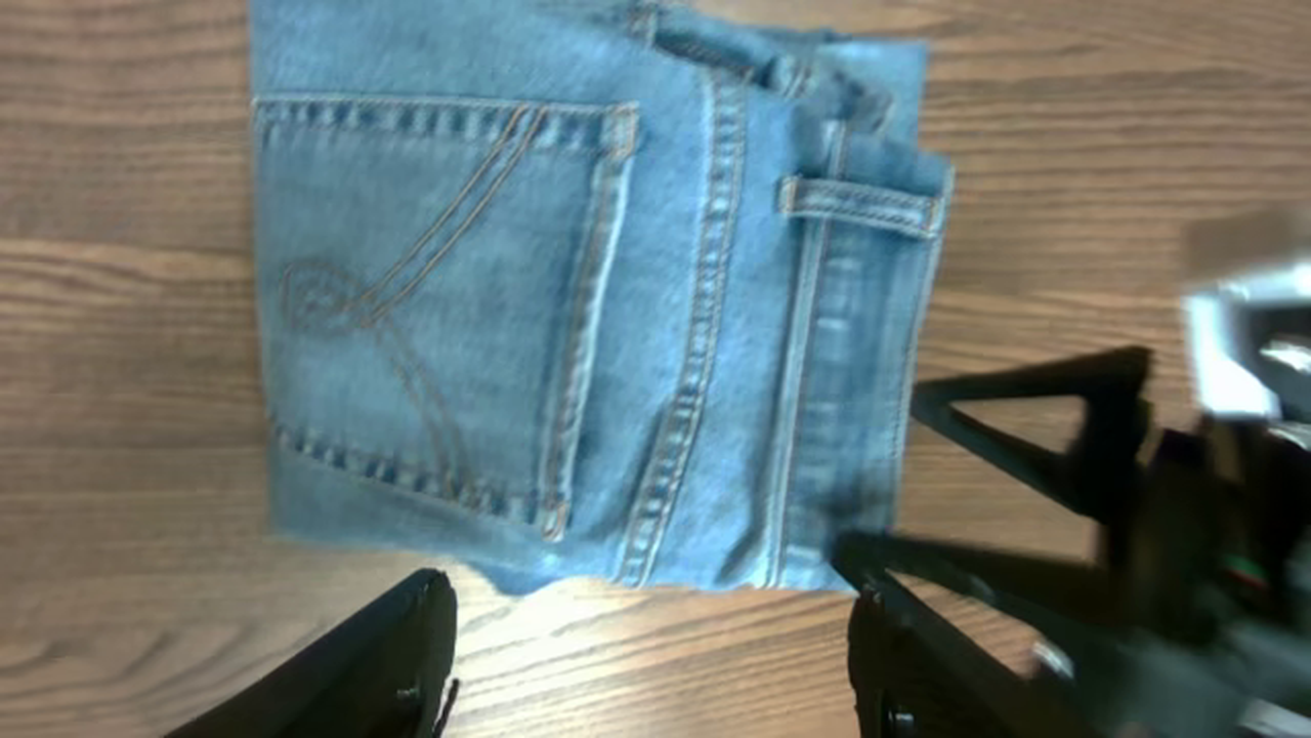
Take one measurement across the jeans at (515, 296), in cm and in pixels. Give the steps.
Actual span ~ 23.7 cm
Endpoints: (259, 296), (926, 296)
Apparent span = 926 - 259 = 667 px
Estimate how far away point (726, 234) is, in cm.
22.2
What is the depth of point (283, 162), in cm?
23.4
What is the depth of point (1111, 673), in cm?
15.0
